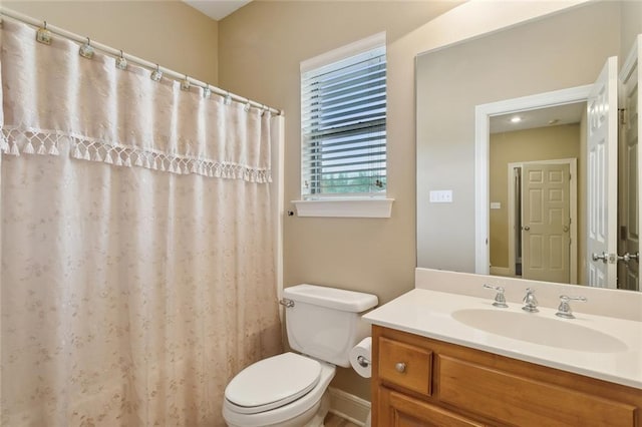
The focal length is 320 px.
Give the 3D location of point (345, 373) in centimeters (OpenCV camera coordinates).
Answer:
(14, 91, 181)

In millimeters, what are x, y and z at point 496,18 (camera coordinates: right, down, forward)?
(745, -830, 1350)

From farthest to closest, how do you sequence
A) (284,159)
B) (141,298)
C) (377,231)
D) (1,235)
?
(284,159)
(377,231)
(141,298)
(1,235)

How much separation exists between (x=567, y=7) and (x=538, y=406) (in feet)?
4.58

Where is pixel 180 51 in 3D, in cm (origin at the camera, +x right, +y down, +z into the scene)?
(-98, -112, 220)

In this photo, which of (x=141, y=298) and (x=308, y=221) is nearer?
(x=141, y=298)

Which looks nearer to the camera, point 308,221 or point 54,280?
point 54,280

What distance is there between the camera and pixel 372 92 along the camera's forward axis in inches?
67.9

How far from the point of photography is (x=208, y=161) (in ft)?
5.42

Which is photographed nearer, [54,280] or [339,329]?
[54,280]

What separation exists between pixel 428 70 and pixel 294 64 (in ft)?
2.88

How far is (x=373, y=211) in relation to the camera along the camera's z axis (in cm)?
166

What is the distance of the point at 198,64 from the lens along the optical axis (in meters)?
2.33

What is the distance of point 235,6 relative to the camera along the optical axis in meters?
2.25

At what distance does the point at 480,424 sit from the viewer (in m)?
0.93

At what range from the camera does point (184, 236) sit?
1576 millimetres

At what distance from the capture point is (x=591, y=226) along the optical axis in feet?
3.91

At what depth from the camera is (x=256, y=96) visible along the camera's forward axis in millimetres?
2207

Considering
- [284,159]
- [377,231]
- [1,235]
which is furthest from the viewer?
[284,159]

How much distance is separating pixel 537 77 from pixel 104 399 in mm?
2171

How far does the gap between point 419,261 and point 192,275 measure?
3.69ft

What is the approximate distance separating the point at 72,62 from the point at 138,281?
892mm

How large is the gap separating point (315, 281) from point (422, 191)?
2.75 feet
